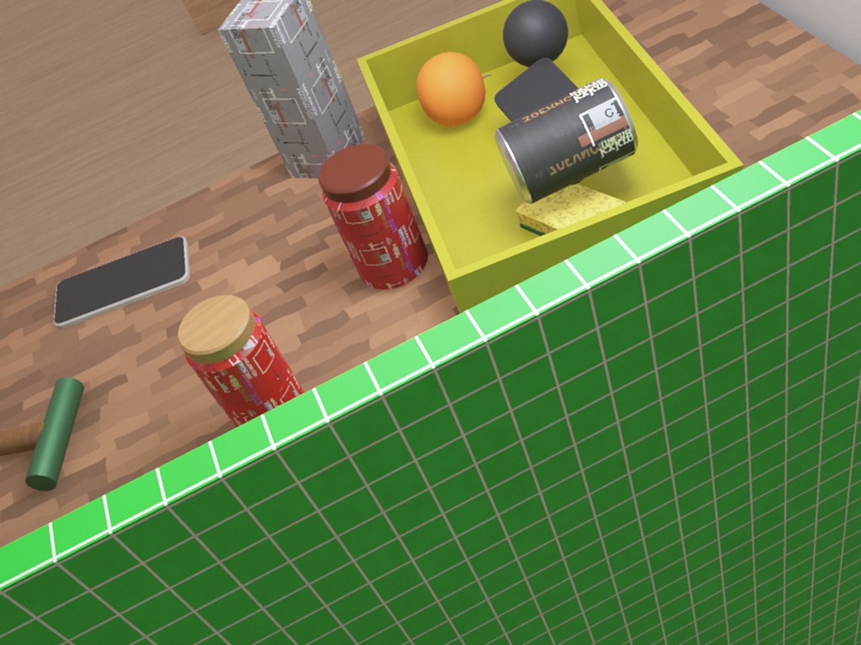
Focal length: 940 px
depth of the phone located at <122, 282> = 1005 millimetres
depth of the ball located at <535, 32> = 932 millimetres
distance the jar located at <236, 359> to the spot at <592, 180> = 400 millimetres
